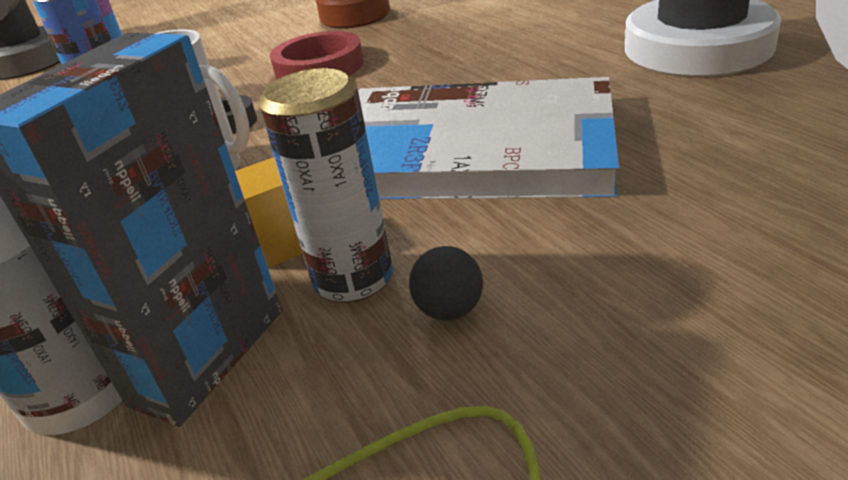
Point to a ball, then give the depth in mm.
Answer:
(446, 283), 359 mm

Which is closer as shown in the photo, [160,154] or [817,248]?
[160,154]

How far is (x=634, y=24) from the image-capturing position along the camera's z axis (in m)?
0.632

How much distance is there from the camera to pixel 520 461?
30.5cm

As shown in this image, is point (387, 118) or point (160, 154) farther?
point (387, 118)

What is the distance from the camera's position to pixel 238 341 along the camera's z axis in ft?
1.238

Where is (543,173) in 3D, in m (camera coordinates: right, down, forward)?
(0.084, -0.047, 0.466)

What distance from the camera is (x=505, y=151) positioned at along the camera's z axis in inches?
19.27

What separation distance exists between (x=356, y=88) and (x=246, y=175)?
0.426 feet

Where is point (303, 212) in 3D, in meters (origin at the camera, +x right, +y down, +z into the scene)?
(-0.067, -0.015, 0.370)

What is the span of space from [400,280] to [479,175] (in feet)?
0.348

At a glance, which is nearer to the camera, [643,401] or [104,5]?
[643,401]

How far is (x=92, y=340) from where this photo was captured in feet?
1.079

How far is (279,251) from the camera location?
0.449 meters

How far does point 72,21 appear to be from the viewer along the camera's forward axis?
62.0 centimetres

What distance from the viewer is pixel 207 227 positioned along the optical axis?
340 millimetres

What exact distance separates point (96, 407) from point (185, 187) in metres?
0.134

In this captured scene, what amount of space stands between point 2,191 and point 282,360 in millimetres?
165
